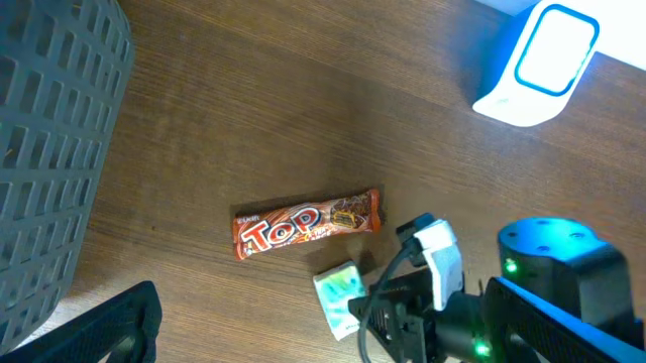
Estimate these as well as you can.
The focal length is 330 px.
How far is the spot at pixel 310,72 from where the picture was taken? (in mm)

400 mm

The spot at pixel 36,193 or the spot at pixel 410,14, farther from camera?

the spot at pixel 410,14

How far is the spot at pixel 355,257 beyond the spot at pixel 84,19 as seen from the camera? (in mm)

157 mm

